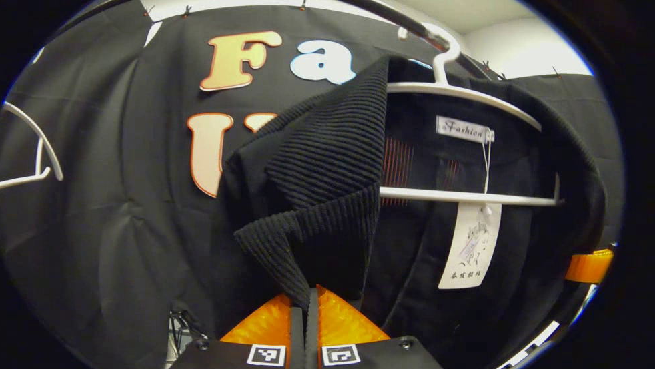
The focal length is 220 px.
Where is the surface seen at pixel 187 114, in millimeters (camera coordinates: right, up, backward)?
(-487, 290, -602)

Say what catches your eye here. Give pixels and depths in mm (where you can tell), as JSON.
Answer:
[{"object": "black knitted cardigan", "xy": [319, 167], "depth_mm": 117}, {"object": "empty white hanger", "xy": [47, 145]}, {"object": "paper tag", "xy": [469, 247], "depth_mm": 150}]

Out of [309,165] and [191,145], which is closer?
[309,165]

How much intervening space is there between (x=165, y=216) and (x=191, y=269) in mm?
261

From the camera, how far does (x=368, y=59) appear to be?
0.676 metres

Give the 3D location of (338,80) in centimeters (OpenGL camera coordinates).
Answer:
(4.6, 40.5, -65.5)

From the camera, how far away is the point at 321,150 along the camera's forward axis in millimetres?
118

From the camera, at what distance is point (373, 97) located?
0.127 metres

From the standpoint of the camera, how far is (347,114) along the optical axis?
12.5cm

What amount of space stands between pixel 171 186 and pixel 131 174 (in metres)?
0.178

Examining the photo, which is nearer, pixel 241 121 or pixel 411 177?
pixel 411 177

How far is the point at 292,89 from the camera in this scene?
635 mm

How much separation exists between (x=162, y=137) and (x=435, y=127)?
0.837m

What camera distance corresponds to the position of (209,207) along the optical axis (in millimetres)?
647

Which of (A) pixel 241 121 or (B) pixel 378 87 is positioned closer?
(B) pixel 378 87

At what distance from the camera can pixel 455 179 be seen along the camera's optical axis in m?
0.156

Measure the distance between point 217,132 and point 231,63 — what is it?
0.308 meters

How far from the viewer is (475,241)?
0.488 ft
